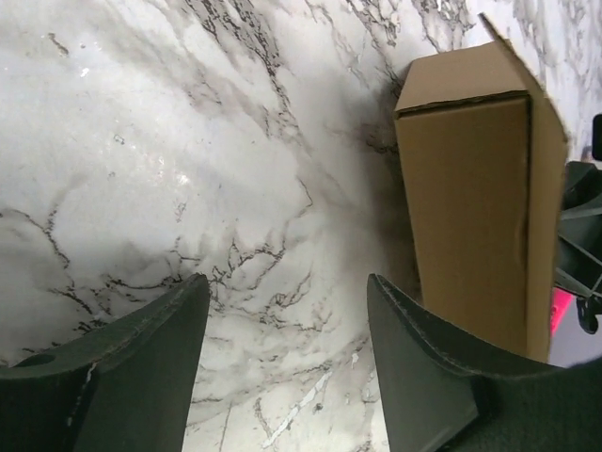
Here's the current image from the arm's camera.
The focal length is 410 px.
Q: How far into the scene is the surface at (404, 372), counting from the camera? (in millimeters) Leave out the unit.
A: 93
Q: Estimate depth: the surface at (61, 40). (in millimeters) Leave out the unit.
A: 110
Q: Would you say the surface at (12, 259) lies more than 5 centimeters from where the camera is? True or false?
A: True.
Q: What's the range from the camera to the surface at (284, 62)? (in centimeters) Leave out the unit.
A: 16.8
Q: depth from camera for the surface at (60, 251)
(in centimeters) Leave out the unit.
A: 11.8
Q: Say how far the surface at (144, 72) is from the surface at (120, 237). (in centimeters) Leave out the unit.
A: 5.2
